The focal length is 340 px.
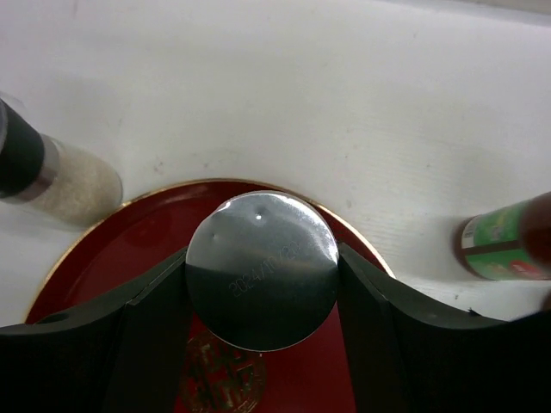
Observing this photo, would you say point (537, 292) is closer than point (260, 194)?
No

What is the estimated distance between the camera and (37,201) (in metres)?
0.219

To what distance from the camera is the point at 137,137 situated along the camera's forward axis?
30.5cm

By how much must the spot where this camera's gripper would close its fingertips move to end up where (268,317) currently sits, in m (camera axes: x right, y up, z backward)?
(0.002, -0.019, 0.030)

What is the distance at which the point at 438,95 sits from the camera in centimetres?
30.7

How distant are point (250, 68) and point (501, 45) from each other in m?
0.239

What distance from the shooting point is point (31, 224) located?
0.952 feet

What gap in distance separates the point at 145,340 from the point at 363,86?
0.291 meters

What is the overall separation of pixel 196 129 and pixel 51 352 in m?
0.273

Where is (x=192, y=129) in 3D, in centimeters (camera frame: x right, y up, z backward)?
(-7.6, 7.2, -30.5)

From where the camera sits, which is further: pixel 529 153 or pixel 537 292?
pixel 529 153

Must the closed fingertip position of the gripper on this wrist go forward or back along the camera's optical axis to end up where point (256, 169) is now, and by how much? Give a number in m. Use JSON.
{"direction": "forward", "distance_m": 0.147}

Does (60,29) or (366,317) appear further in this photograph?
(60,29)

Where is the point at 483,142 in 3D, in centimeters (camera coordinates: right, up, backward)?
(18.3, 5.9, -29.7)

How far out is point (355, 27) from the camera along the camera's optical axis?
0.324m

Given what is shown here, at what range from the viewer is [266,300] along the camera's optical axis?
0.391 feet

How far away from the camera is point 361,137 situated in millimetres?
300

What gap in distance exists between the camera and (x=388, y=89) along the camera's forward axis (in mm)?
310

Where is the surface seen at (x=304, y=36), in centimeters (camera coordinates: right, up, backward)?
(2.6, 16.6, -32.3)

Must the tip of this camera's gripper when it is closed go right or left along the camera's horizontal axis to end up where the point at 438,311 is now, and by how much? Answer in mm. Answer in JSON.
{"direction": "right", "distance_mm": 40}

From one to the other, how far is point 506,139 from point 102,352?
34.4cm

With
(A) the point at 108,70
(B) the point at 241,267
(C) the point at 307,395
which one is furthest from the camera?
(A) the point at 108,70

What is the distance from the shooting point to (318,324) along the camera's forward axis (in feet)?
0.393

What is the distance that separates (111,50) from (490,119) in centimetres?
36.1

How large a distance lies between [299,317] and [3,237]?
0.973ft

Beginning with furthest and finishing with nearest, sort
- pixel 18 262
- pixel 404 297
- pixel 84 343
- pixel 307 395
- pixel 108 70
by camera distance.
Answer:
pixel 108 70 > pixel 18 262 > pixel 307 395 > pixel 404 297 > pixel 84 343

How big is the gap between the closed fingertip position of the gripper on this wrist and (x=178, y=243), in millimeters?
153
